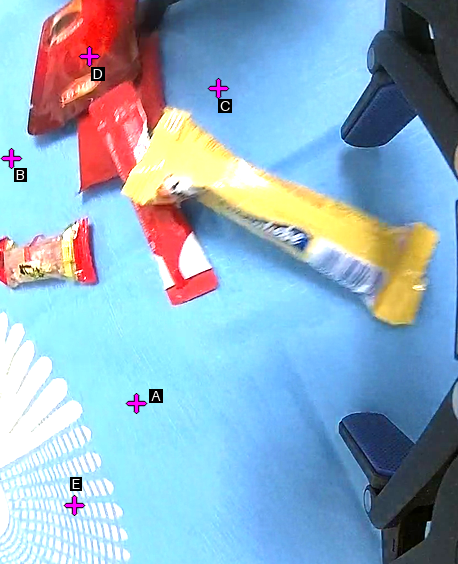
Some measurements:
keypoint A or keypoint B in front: keypoint A
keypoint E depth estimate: 17.8 centimeters
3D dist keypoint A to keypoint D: 16.6 centimeters
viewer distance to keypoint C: 15.7 centimeters
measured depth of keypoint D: 17.4 centimeters
